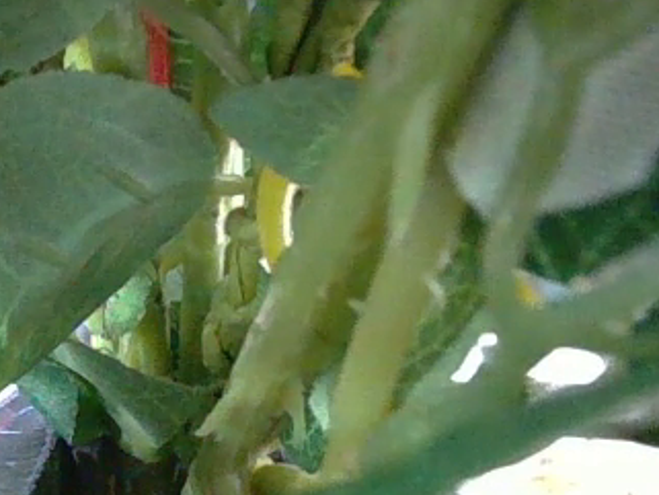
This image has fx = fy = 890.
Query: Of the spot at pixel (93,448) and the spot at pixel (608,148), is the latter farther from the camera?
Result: No
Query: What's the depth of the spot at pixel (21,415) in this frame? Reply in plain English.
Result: Relative to the camera, the spot at pixel (21,415) sits at a depth of 4 in.
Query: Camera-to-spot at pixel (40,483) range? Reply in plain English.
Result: The camera sees the spot at pixel (40,483) at a depth of 3 in.
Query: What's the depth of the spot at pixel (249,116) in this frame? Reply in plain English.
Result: The distance between the lens and the spot at pixel (249,116) is 4 in.
